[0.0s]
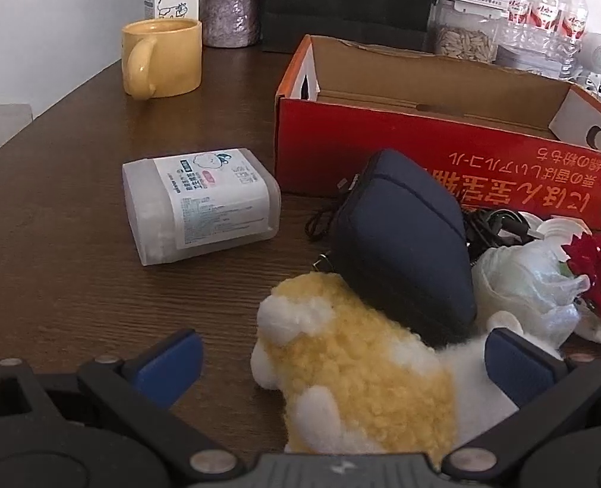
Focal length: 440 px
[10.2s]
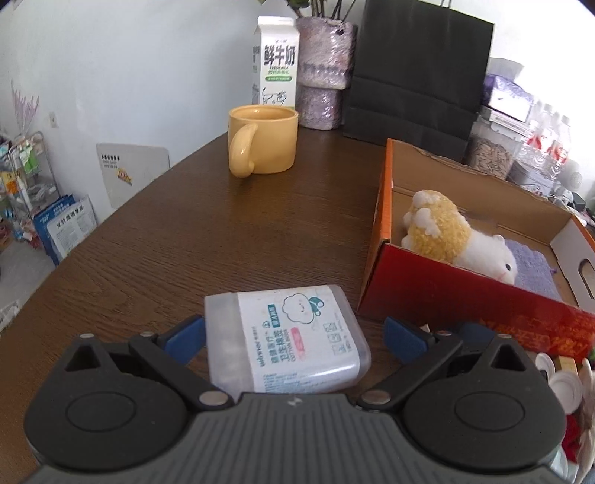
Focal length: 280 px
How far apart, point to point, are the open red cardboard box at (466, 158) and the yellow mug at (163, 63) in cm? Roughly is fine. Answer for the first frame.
34 cm
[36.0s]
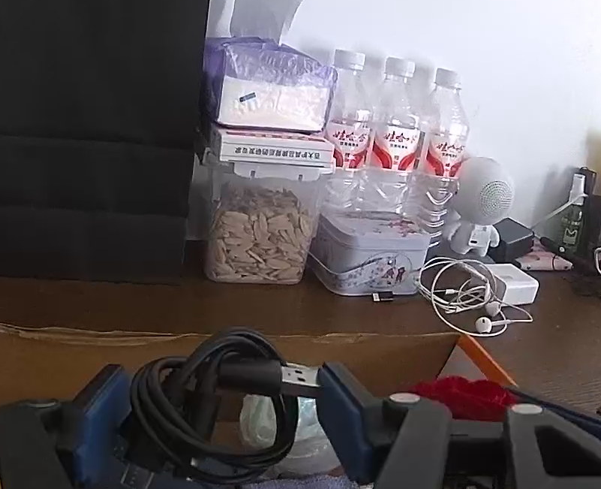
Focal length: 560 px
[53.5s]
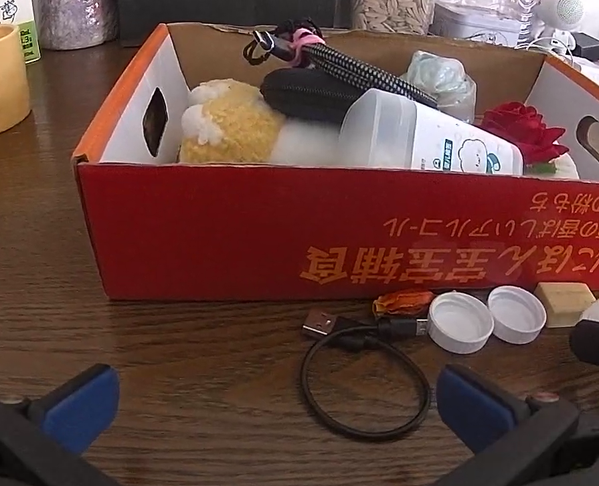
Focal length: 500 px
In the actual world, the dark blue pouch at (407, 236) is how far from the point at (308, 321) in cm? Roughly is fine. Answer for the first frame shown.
5 cm
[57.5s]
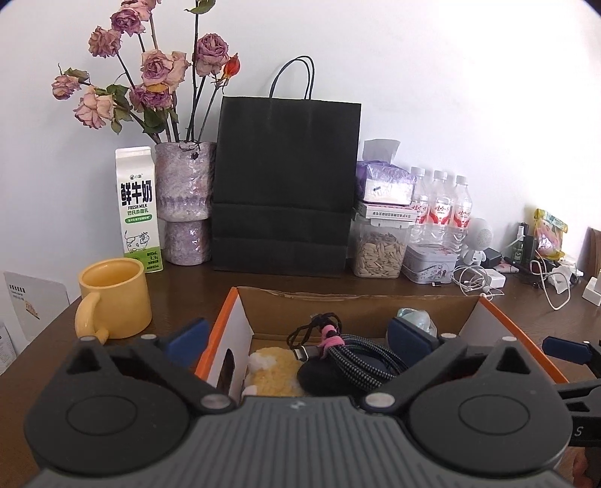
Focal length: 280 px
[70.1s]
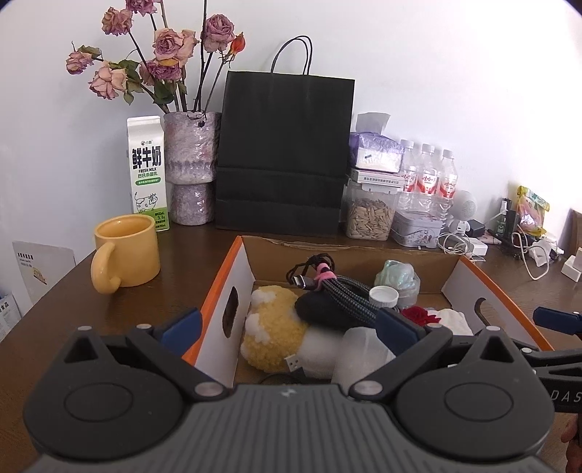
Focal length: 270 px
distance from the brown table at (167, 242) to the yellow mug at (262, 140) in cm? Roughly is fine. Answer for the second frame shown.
17 cm
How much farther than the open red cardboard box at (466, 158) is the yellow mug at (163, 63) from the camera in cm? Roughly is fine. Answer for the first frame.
16 cm
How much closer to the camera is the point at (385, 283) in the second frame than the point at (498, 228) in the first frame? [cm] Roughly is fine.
9 cm
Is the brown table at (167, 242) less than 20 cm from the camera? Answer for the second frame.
No
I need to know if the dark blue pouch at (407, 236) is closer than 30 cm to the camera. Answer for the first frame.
Yes
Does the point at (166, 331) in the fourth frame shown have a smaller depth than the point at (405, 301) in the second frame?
No
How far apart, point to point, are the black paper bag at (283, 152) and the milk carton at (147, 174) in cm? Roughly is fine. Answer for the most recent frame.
27 cm
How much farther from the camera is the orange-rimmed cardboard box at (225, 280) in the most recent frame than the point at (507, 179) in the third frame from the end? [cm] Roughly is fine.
7 cm
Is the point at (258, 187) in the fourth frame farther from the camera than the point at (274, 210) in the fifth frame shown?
No
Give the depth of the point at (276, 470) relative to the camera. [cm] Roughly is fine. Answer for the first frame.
6 cm
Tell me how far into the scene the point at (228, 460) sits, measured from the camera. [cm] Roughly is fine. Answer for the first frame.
6 cm
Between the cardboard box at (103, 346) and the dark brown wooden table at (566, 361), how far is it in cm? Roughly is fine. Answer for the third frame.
42 cm
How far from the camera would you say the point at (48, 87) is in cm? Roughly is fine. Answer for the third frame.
42 cm
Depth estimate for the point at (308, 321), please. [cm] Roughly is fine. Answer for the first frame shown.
16 cm
